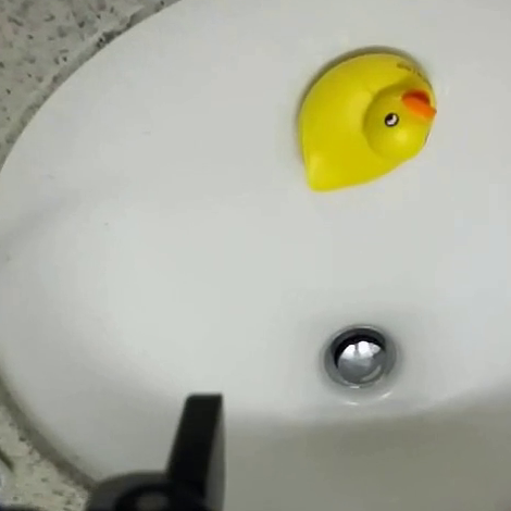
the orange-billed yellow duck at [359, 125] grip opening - 7 cm
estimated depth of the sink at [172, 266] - 42 cm
